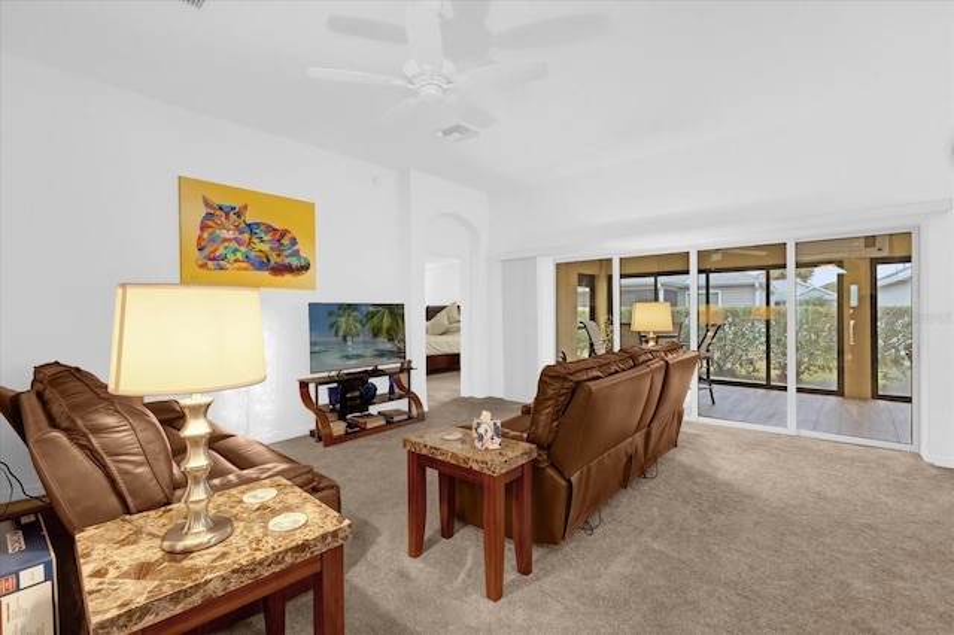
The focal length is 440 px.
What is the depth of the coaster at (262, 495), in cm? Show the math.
Edges: (242, 499), (278, 491)
Actual span: about 12.1 cm
Span in pixels = sqrt((278 - 242)^2 + (499 - 491)^2) = 37 px
Distance = focal length * actual span / span in pixels = 440 * 12.1 / 37 = 143.9 cm
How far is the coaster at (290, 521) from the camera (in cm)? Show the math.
Edges: (267, 524), (308, 519)
Actual span: about 11.5 cm
Span in pixels = sqrt((308 - 267)^2 + (524 - 519)^2) = 41 px
Distance = focal length * actual span / span in pixels = 440 * 11.5 / 41 = 123.4 cm
